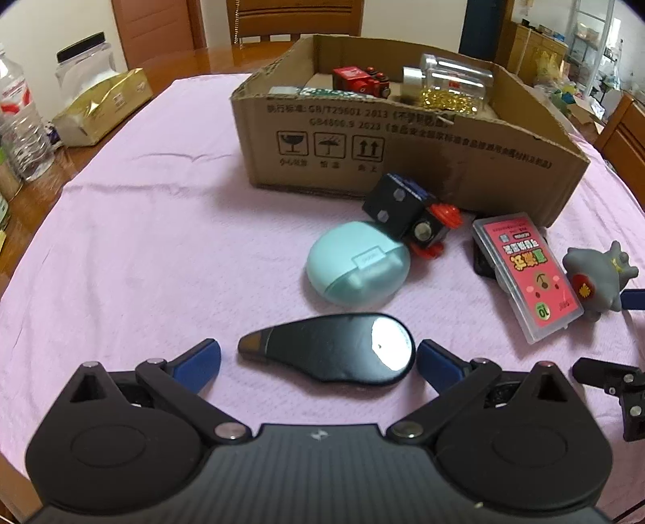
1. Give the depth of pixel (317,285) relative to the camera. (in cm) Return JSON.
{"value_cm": 15.8}
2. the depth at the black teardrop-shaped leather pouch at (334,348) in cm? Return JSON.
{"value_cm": 14.0}
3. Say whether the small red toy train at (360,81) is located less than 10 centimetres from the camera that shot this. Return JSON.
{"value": false}
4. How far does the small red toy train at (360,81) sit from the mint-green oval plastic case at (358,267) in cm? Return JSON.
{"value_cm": 22.2}
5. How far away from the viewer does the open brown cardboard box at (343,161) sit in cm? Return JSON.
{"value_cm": 18.7}
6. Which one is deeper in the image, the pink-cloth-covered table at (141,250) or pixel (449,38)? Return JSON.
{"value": "pixel (449,38)"}
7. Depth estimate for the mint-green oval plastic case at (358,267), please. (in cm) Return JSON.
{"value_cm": 15.3}
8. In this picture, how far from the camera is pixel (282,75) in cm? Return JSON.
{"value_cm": 22.6}
